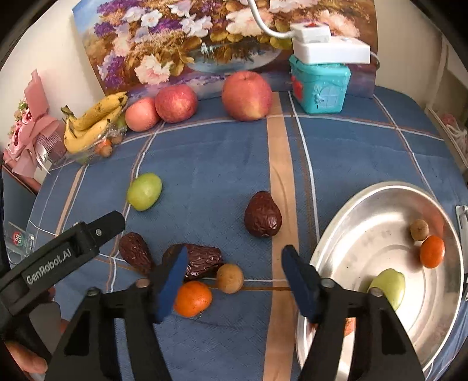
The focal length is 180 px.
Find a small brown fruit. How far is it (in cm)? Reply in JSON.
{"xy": [230, 277], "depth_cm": 14.0}
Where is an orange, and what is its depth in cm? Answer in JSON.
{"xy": [194, 298], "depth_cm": 12.9}
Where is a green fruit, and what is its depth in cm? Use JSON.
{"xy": [143, 192], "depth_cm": 19.3}
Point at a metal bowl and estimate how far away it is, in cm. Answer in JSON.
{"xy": [368, 238], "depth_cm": 14.1}
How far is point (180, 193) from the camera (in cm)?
21.1
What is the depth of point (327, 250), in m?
0.126
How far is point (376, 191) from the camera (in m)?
0.132
